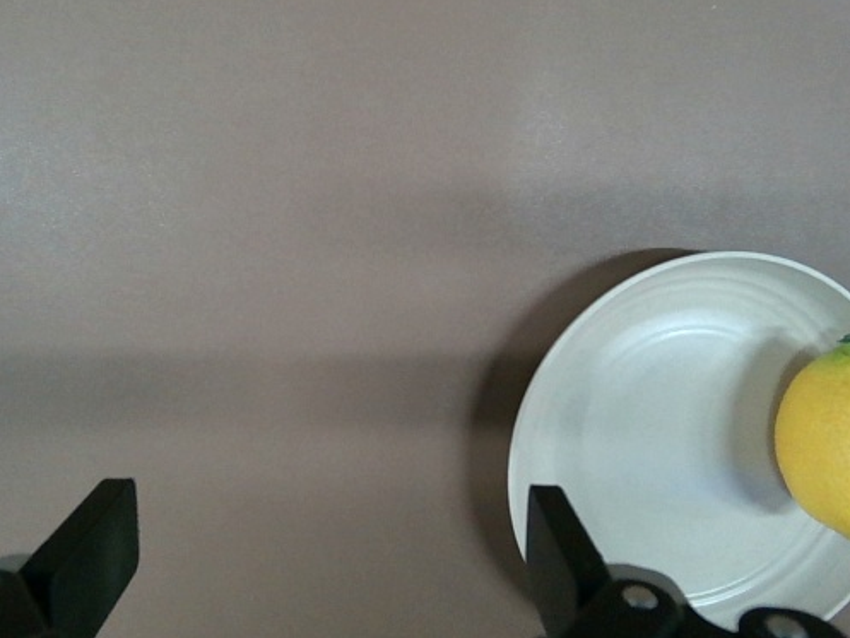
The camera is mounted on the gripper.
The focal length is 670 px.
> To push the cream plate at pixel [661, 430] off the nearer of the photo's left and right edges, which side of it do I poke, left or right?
left
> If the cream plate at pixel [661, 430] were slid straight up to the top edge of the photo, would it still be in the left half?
no
